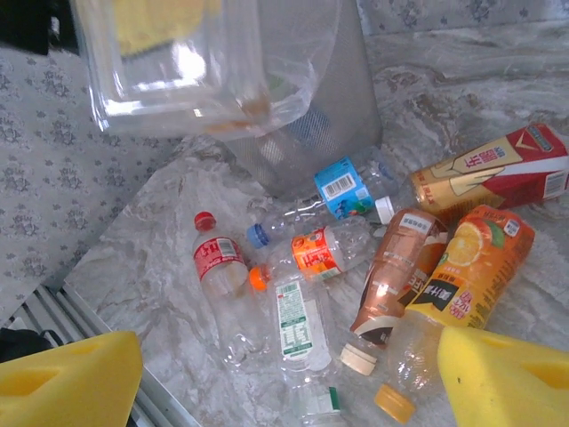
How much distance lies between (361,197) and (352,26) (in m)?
0.184

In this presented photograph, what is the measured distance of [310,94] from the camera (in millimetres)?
330

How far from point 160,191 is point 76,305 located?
25.1 cm

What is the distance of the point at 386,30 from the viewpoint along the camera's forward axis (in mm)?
657

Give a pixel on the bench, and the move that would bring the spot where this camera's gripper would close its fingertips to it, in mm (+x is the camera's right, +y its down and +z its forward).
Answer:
(142, 222), offset (-270, -19, 558)

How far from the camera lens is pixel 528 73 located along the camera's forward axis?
1.519ft

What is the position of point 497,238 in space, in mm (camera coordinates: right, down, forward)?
(183, 22, 298)

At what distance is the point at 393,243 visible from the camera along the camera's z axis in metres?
0.340

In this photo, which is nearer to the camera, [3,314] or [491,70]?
[491,70]

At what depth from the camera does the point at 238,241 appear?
0.516 metres

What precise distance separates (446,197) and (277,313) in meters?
0.207

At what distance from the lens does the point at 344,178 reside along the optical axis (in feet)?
1.311

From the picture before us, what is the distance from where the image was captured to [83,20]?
14.2 centimetres

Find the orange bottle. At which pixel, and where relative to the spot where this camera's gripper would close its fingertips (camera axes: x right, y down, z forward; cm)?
(467,258), offset (15.7, 0.3, 20.7)

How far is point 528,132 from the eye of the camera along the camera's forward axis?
33.8cm

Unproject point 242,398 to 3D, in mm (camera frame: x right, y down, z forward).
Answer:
(-48, 201, 378)

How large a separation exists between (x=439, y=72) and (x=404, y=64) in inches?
2.81

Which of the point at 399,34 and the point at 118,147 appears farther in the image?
the point at 118,147

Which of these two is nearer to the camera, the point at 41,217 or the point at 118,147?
the point at 41,217
